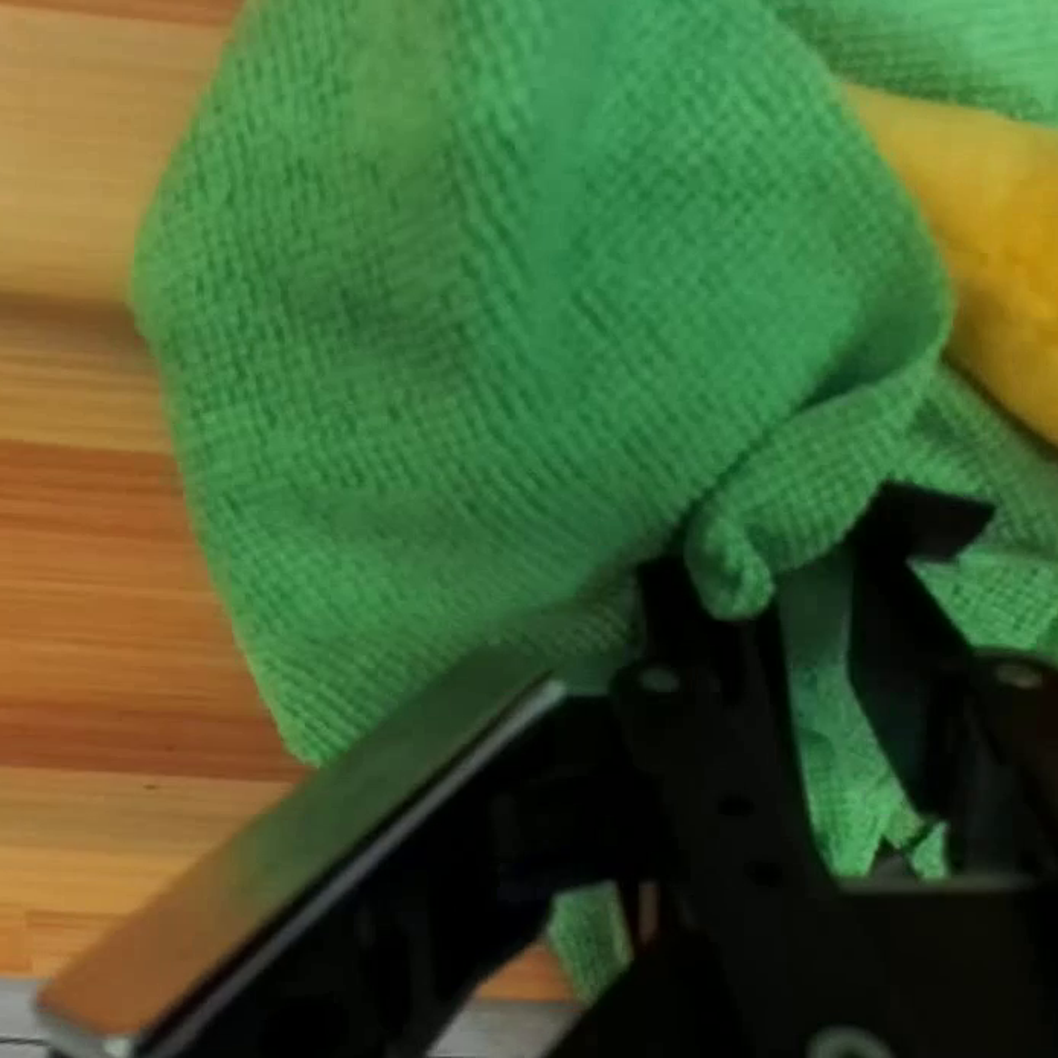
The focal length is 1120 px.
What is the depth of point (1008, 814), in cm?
9.5
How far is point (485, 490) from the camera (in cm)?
13.7
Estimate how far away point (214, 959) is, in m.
0.085
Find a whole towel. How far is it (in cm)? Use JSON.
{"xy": [540, 293], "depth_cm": 13.0}
